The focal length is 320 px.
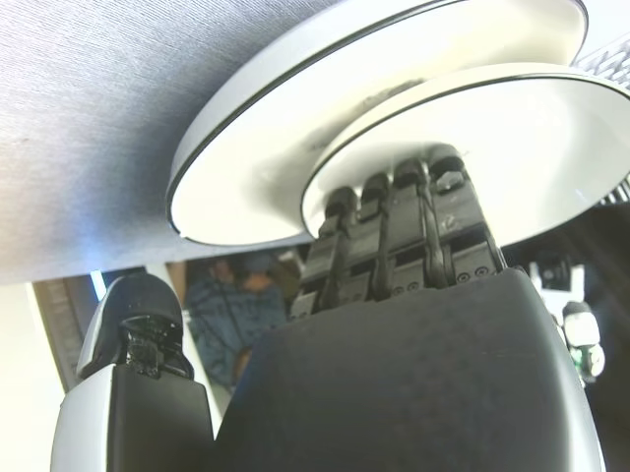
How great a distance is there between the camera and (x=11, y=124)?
95 mm
